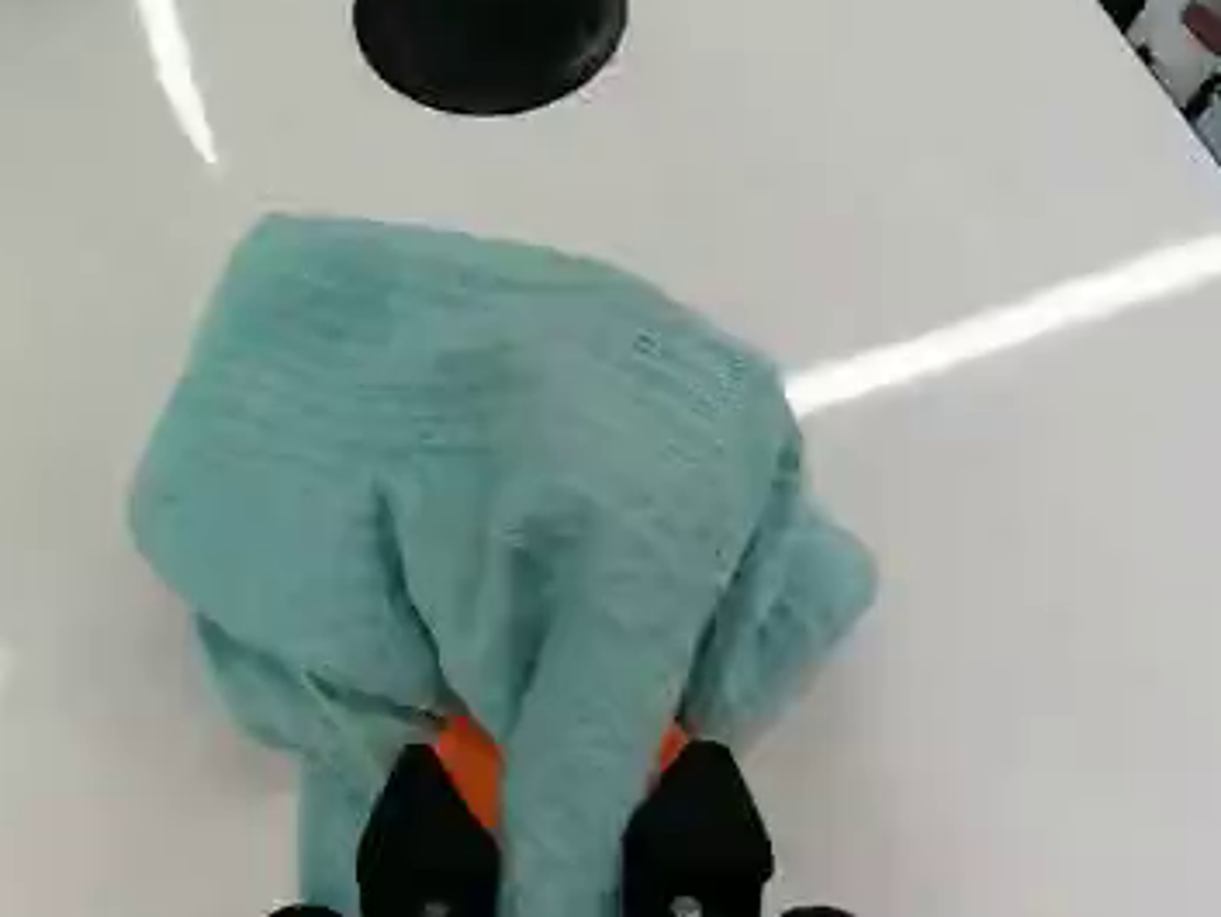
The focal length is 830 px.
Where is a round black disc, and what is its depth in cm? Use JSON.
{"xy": [492, 5], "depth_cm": 27.2}
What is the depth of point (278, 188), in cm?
25.7
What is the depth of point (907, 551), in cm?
22.3
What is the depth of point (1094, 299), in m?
0.243
